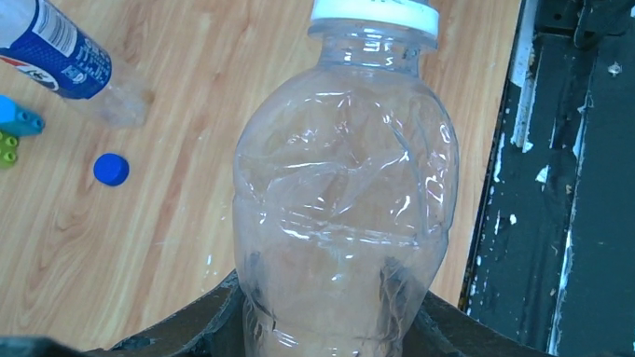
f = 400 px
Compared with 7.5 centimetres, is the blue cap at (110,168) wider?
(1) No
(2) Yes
1
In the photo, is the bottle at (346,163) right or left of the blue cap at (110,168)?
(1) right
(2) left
1
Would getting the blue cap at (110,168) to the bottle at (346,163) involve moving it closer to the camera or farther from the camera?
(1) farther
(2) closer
2
